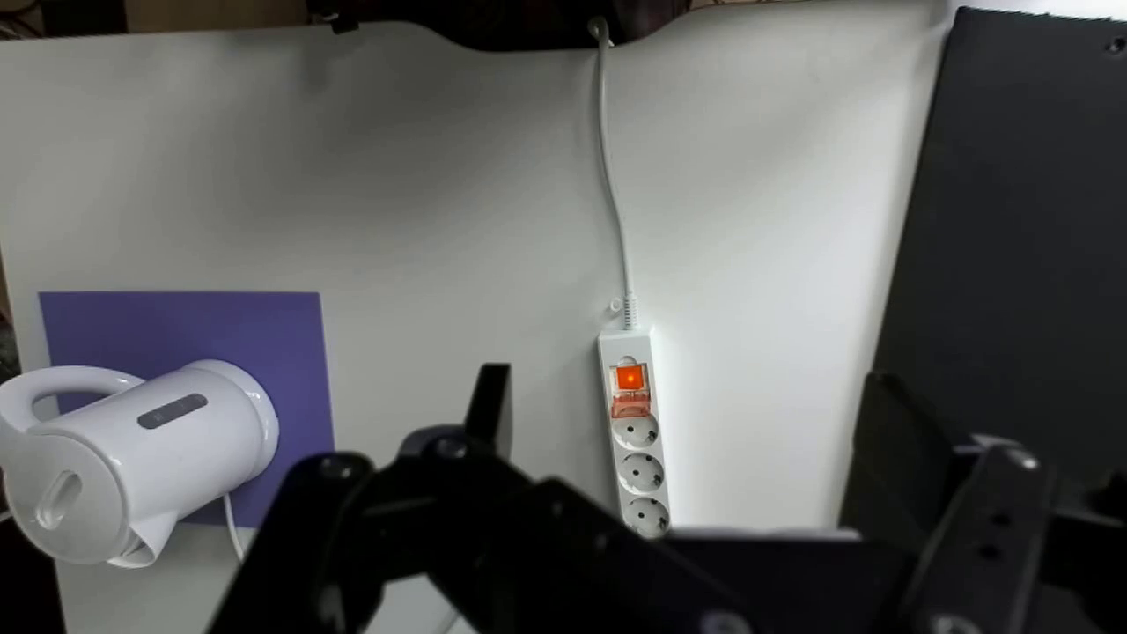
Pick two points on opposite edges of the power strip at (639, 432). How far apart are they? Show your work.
Real span ~ 4.4 cm
Endpoints: (610, 436), (659, 431)
Span in pixels = sqrt((659 - 610)**2 + (436 - 431)**2) = 49 px
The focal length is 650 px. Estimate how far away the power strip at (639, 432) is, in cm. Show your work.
Depth = focal length * real span / span in pixels = 650 * 4.4 / 49 = 58.4 cm
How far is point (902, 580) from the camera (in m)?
0.087
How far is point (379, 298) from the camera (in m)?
0.624
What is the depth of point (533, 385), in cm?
61.6
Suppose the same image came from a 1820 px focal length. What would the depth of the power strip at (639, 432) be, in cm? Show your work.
Depth = focal length * real span / span in pixels = 1820 * 4.4 / 49 = 163.4 cm
